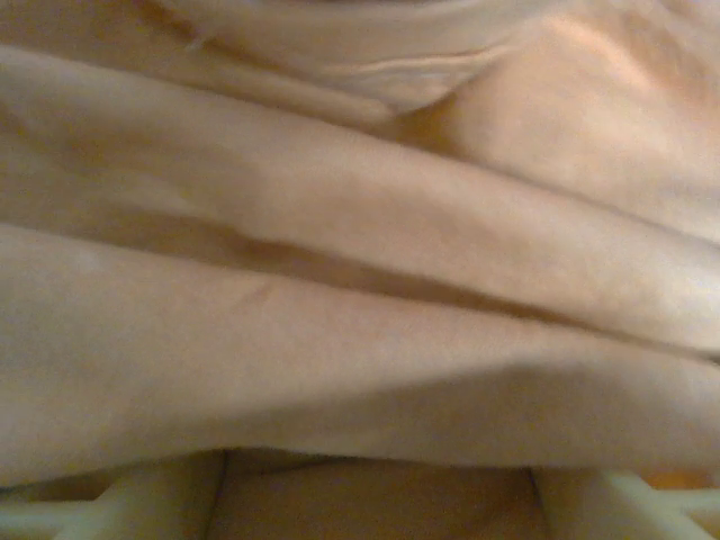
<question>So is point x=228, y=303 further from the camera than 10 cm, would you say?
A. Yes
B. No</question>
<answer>B</answer>
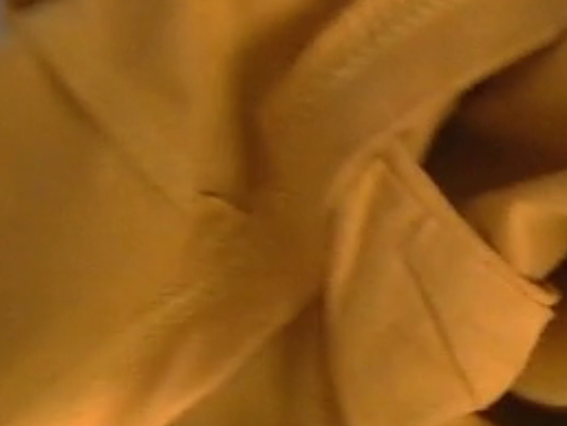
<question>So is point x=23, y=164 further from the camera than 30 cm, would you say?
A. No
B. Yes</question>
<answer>A</answer>
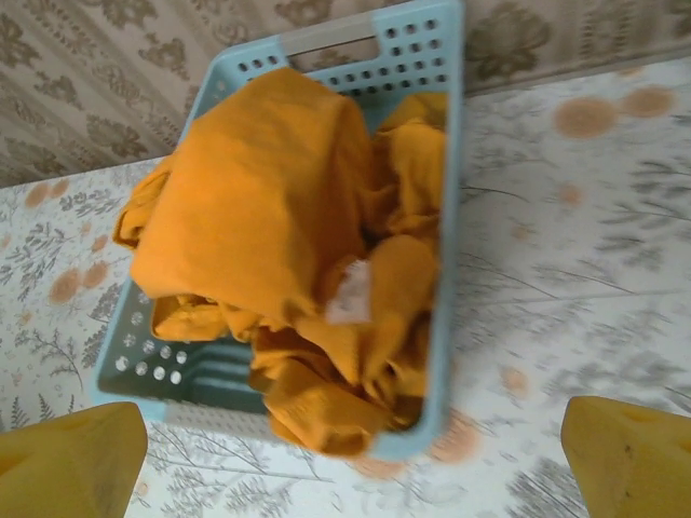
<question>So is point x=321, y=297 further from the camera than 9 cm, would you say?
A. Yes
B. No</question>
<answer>A</answer>
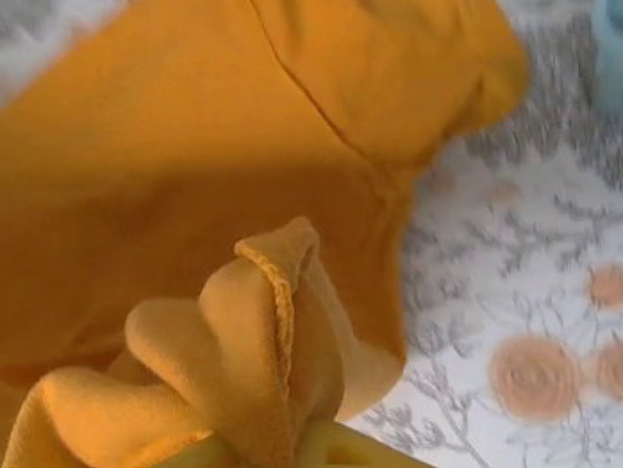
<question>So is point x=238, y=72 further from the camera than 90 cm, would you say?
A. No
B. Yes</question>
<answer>A</answer>
